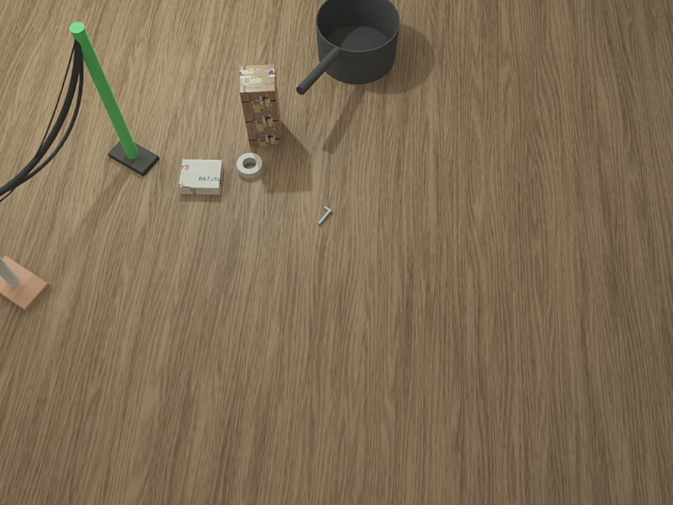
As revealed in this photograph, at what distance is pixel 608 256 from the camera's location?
1.53 metres

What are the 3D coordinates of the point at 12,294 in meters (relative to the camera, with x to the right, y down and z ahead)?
(-0.670, 0.086, 1.477)

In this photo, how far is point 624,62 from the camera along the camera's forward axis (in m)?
1.78

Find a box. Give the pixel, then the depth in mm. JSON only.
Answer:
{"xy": [261, 104], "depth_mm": 1533}

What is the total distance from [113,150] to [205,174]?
233 millimetres

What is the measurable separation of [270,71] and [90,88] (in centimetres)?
51.7

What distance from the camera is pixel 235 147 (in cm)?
166.4

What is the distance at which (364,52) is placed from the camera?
1.65m

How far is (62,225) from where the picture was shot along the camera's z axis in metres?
1.57

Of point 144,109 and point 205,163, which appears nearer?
point 205,163

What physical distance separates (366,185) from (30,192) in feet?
2.48

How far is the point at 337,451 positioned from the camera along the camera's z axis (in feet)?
4.40

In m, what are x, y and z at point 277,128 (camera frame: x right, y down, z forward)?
(-0.133, -0.279, 1.609)

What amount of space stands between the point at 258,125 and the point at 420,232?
0.43 meters

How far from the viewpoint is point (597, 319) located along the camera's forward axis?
57.54 inches

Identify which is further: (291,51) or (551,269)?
(291,51)

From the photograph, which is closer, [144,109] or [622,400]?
[622,400]

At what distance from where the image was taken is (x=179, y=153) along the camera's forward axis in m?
1.66
